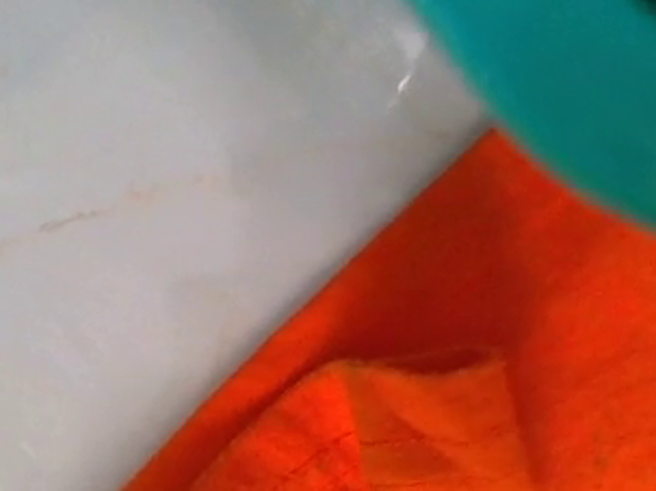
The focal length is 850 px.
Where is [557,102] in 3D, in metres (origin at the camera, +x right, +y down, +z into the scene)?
(0.018, -0.011, 0.065)

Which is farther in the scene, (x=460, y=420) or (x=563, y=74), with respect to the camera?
(x=460, y=420)

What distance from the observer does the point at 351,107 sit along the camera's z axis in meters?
0.165

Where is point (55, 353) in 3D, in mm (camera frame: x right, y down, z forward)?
(-52, 21, 167)

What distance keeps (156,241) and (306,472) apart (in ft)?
0.177

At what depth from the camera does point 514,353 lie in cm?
16.9

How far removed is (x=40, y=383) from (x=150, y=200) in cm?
4.2

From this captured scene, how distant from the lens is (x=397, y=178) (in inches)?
6.54

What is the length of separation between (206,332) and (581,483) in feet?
0.271

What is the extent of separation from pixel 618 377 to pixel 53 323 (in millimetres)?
113

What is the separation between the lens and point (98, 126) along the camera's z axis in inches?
6.46

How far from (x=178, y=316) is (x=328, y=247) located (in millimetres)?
32

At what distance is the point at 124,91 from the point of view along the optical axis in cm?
16.4

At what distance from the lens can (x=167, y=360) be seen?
0.168m

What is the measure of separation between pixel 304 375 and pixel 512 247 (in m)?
0.048

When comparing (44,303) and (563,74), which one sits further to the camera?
(44,303)

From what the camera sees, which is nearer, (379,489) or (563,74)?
(563,74)

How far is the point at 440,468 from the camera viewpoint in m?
0.168

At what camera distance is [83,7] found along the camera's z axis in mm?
162

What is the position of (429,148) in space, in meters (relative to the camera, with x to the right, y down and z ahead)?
(0.020, -0.019, 0.166)

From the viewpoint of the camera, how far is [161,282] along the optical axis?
167 millimetres
